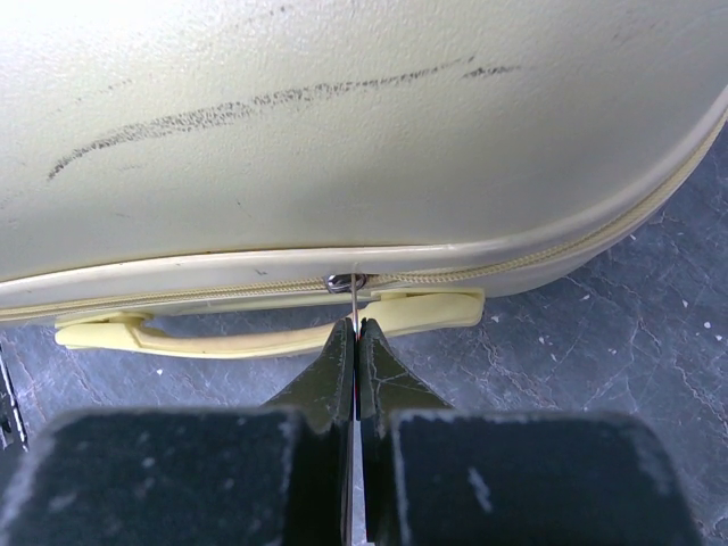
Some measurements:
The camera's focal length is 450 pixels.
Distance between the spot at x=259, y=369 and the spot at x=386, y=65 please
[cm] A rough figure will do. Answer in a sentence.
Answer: It's about 25 centimetres.
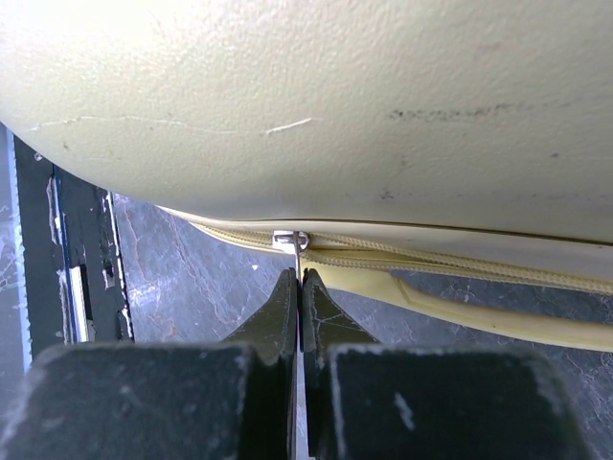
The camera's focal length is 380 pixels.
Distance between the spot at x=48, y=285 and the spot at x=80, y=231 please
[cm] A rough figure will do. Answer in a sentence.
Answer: It's about 6 centimetres.
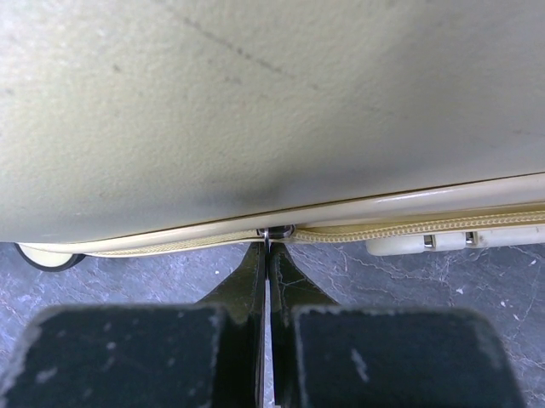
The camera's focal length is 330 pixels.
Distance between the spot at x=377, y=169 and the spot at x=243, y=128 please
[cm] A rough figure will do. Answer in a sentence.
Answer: It's about 4 centimetres.
